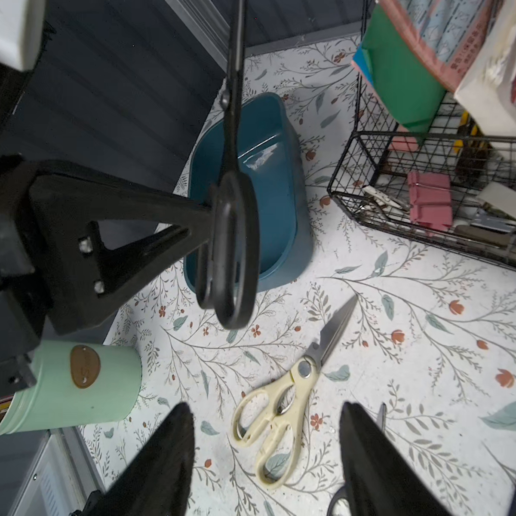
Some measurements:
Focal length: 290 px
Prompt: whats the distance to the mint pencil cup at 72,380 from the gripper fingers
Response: 0.388m.

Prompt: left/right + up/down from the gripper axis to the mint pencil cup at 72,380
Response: 0.255m to the left, 0.214m down.

